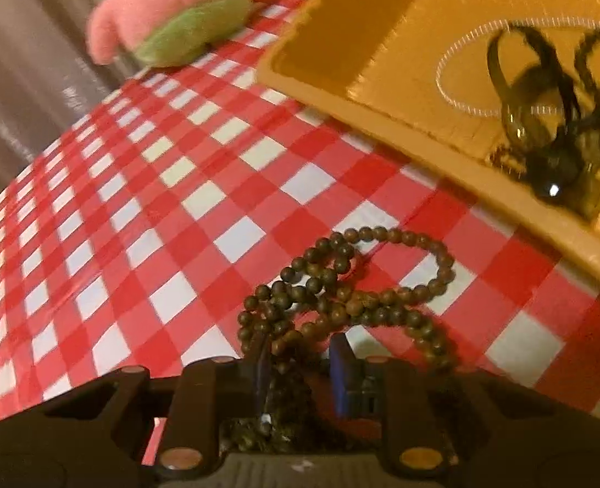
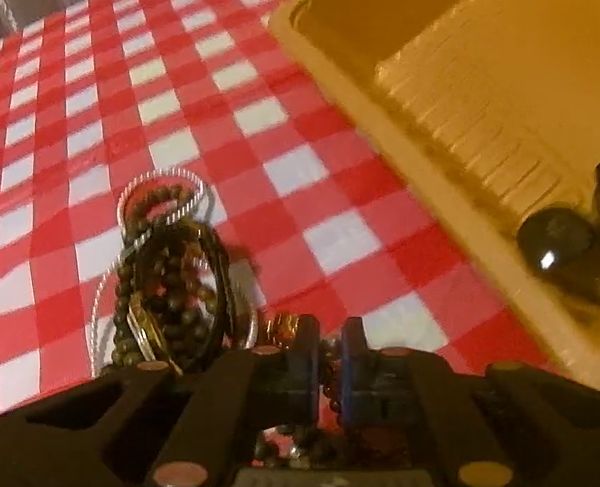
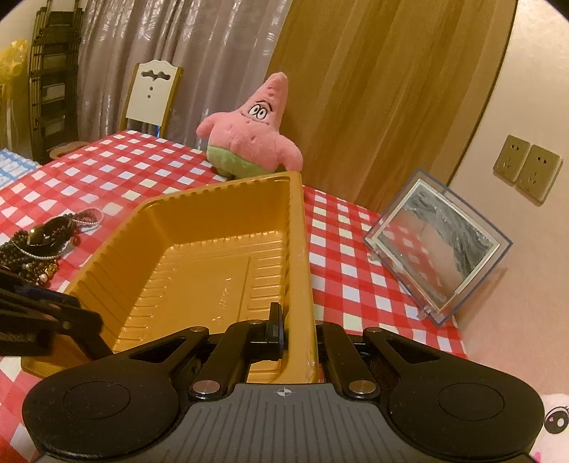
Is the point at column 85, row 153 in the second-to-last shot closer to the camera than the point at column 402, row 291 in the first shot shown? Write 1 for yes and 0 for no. 0
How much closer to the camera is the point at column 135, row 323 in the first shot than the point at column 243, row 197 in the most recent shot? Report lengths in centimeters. 4.5cm.
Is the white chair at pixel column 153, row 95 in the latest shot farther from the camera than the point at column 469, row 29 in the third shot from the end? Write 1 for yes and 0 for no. 1
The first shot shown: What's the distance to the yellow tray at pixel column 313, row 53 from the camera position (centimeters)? Approximately 27.8cm.
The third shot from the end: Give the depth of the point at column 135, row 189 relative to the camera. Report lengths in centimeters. Approximately 32.6cm.
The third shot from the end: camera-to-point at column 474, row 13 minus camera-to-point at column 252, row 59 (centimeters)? Approximately -14.3cm.
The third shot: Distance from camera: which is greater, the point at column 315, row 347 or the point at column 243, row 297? The point at column 243, row 297.
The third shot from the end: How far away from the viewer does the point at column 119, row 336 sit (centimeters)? Approximately 23.5cm.
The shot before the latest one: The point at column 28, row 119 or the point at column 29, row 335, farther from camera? The point at column 28, row 119.
